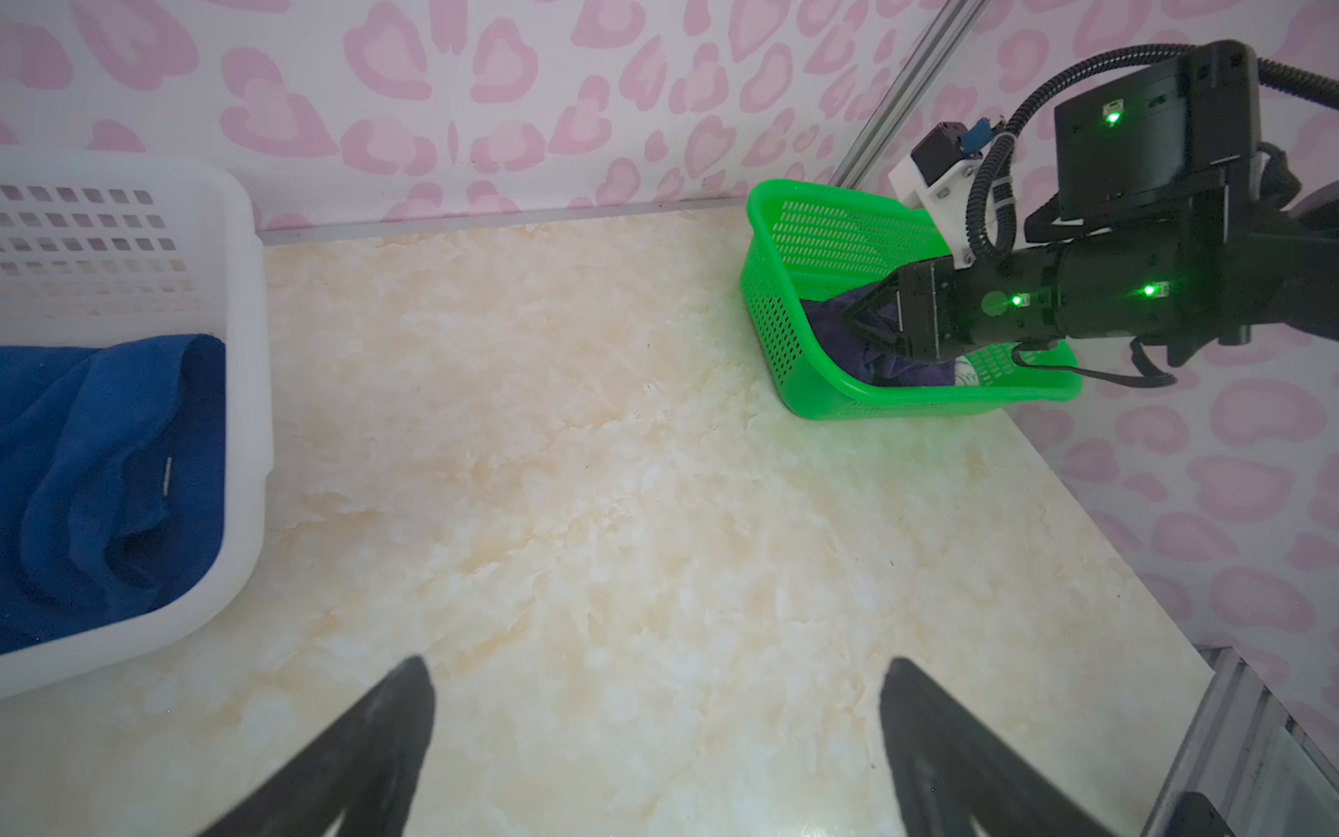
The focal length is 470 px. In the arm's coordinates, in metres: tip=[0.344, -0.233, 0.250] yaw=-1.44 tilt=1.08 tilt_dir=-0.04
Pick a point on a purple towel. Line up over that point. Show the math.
Purple towel: pixel (835, 326)
Where the gripper would land: (525, 733)
Error right in the picture ≈ 0.226 m
Error up in the picture ≈ 0.291 m
Picture right, in the arm's axes = (cos(yaw), sin(yaw)) = (cos(-1.44), sin(-1.44)) = (0.130, -0.991)
Picture up, in the arm's axes = (-sin(yaw), cos(yaw)) = (0.991, 0.130)
Move = error right · picture right + error up · picture up = 0.226 · (0.130, -0.991) + 0.291 · (0.991, 0.130) = (0.318, -0.186) m
Goal = tip + move = (0.344, -0.233) + (0.318, -0.186) = (0.662, -0.419) m
Distance to move = √(0.318² + (-0.186)²) = 0.368 m
Lined up before moving (within 0.02 m)? 0.368 ≥ 0.02, so no
